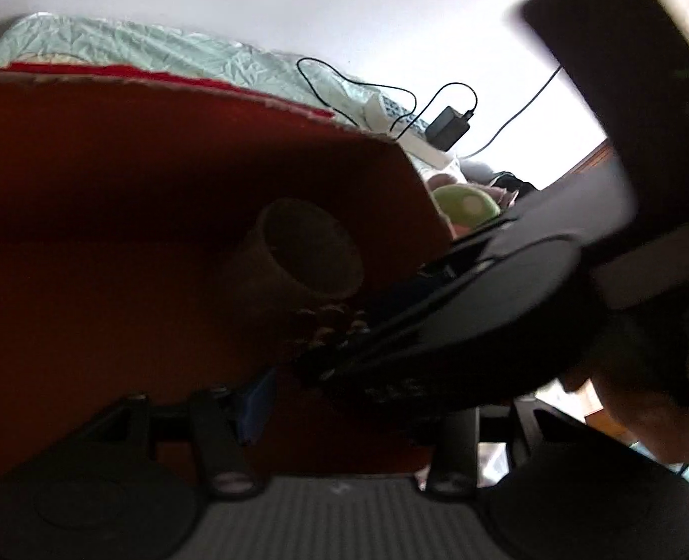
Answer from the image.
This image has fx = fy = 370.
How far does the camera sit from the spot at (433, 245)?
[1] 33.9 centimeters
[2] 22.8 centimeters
[2] 22.8 centimeters
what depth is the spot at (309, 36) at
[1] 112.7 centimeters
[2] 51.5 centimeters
[2] 51.5 centimeters
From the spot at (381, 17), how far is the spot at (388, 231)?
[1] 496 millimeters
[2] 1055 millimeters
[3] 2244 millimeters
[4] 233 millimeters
[1] 496 millimeters
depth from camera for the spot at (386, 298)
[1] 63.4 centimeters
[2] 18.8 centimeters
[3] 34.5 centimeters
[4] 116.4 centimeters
[2] 18.8 centimeters
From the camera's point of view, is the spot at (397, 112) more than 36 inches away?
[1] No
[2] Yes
[1] No
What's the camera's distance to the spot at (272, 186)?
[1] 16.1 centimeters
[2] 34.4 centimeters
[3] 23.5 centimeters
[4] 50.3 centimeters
[3] 23.5 centimeters
